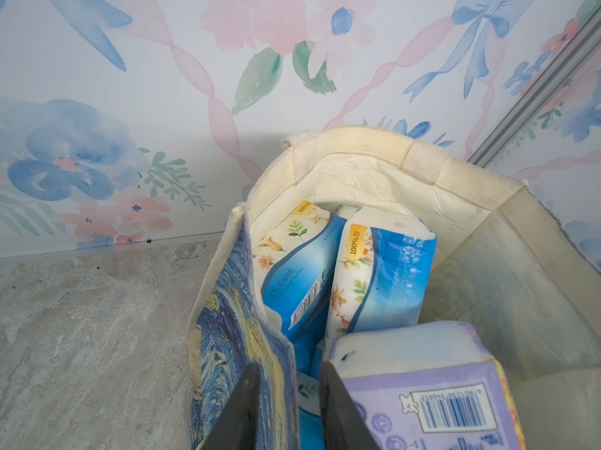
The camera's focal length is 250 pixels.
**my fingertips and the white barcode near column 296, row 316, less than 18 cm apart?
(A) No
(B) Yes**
(B)

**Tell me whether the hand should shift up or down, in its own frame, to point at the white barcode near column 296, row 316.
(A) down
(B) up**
(A)

